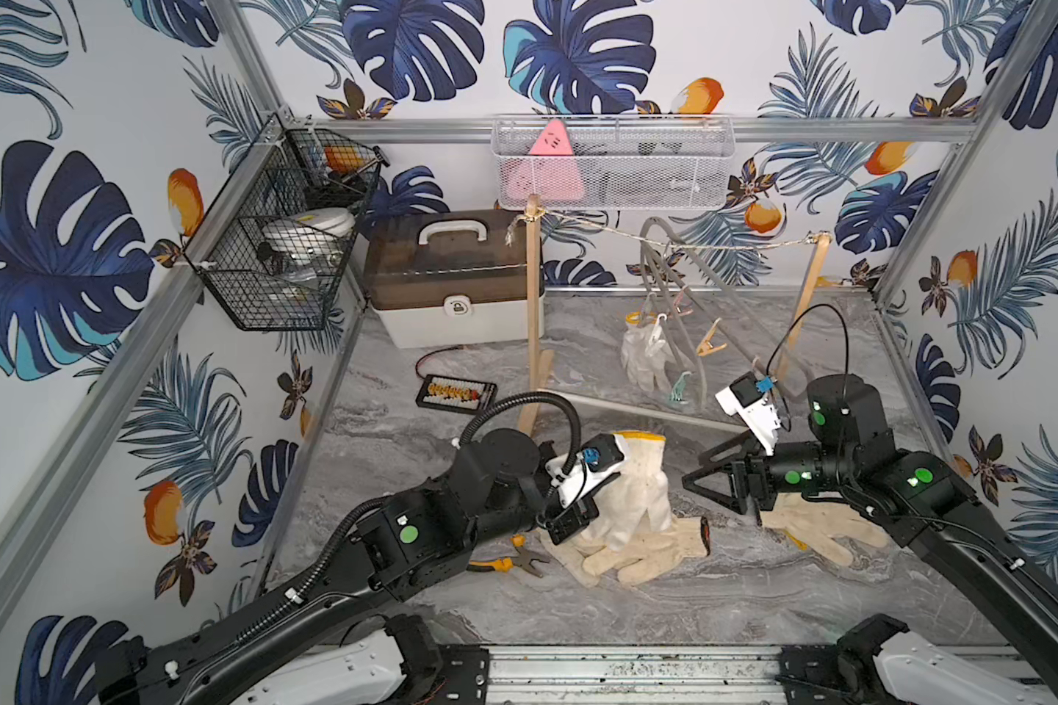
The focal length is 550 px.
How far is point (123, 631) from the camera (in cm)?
64.2
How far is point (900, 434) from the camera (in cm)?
101.6
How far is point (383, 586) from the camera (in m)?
0.454
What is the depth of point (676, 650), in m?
0.788
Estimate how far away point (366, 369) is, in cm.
109.9
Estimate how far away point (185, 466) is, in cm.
74.0
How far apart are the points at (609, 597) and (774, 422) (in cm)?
40.3
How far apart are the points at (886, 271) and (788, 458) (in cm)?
80.0
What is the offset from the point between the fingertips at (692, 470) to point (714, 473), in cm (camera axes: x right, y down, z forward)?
1.4, -1.0, -6.4
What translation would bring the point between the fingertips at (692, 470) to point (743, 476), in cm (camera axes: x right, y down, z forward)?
3.9, -1.3, -9.0
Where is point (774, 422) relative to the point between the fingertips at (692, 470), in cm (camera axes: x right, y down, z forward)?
8.4, -6.7, -5.7
